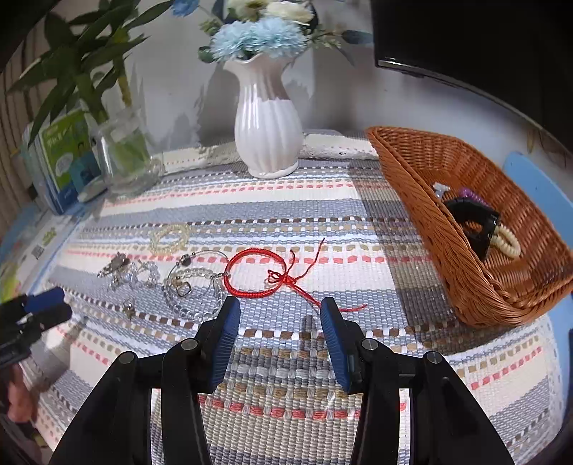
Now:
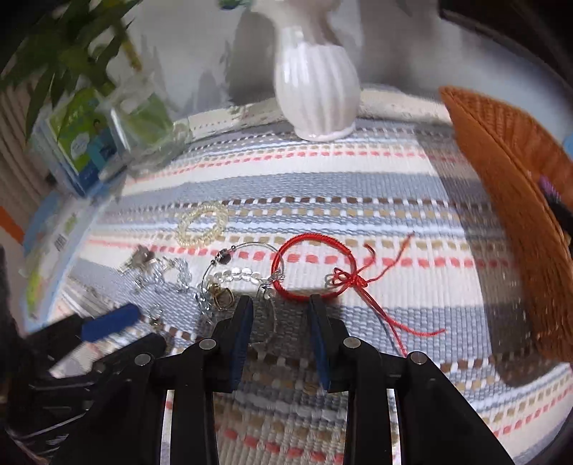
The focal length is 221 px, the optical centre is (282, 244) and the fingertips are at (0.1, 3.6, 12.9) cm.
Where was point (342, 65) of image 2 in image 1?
[287, 117]
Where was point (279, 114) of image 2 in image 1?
[237, 156]
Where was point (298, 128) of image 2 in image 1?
[250, 167]
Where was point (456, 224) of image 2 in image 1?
[371, 233]
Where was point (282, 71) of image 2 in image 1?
[240, 121]
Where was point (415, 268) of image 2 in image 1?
[330, 264]
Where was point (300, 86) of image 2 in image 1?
[252, 134]
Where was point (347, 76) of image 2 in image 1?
[290, 125]
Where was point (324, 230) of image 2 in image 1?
[262, 241]
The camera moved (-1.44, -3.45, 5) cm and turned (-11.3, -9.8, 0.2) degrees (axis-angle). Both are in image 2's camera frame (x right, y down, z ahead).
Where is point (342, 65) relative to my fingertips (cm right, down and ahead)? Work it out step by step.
Match in image 1: (287, 117)
Lens distortion: too large to triangulate
Estimated depth ~ 15.2 cm
Right of the camera ~ 5.7 cm
Down from the camera ~ -16.9 cm
From the fingertips = (right, down, depth) - fingertips = (5.7, -16.9, 15.2) - (0.1, 3.6, 12.9) = (5.6, -20.5, 2.3) cm
Between the fingers? no
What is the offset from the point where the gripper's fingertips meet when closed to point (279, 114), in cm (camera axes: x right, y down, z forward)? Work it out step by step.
Match in image 1: (237, 156)
Lens distortion: too large to triangulate
Estimated depth ~ 26.9 cm
Right of the camera ~ -0.4 cm
Down from the camera ~ -18.0 cm
From the fingertips = (right, down, depth) - fingertips = (-0.4, -18.0, 26.9) - (0.1, 3.6, 12.9) = (-0.5, -21.6, 14.0) cm
Between the fingers? no
